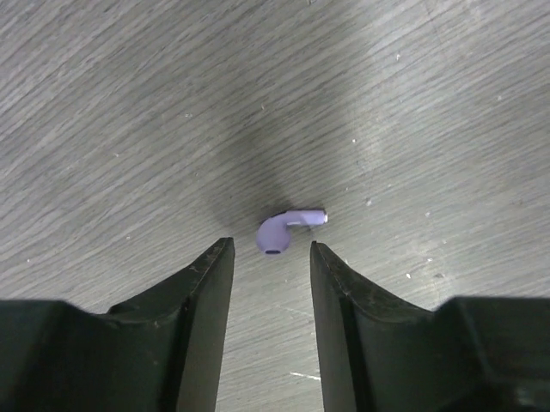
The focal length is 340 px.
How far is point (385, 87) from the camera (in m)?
0.12
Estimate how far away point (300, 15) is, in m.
0.11
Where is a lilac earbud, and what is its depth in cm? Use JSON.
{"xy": [273, 235], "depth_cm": 15.0}
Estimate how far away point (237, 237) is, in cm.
15.7
